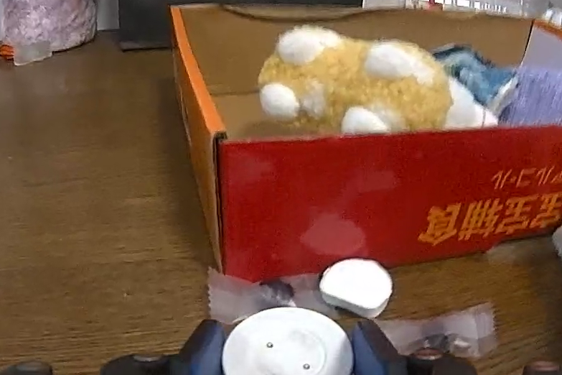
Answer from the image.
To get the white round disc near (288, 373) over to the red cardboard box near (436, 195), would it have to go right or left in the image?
right

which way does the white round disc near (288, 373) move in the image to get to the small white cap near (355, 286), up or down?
up

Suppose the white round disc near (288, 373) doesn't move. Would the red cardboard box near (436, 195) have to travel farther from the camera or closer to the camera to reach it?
closer

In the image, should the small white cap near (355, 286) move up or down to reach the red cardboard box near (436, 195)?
up

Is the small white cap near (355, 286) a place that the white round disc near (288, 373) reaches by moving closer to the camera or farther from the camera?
farther

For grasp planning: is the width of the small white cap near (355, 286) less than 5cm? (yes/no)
yes

